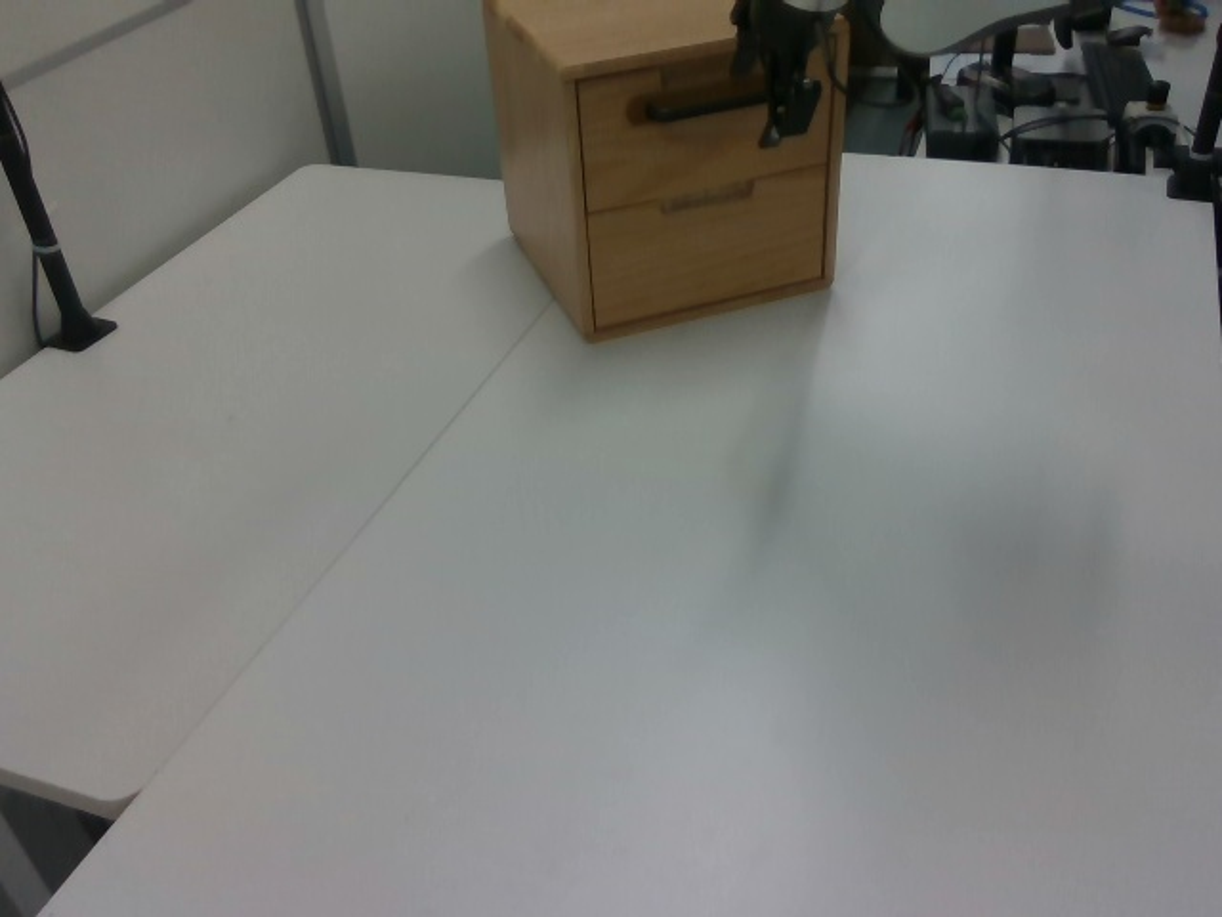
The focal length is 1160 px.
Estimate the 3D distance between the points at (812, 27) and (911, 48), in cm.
15.4
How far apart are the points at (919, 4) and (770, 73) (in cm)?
24.2
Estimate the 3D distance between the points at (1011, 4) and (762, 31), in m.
0.255
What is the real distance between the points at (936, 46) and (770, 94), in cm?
23.2
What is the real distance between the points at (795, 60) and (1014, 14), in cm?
24.1
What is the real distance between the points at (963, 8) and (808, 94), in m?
0.220
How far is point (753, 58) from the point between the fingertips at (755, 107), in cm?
5.0
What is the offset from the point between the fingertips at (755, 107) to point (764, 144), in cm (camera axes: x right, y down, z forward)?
0.7, 4.3, -2.4
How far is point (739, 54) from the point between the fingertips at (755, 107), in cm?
5.4
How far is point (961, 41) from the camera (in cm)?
89.2
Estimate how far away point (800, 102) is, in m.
1.074
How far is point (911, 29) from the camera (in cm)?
88.6
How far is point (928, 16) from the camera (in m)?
0.872
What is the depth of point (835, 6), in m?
1.007
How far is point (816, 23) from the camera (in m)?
1.034
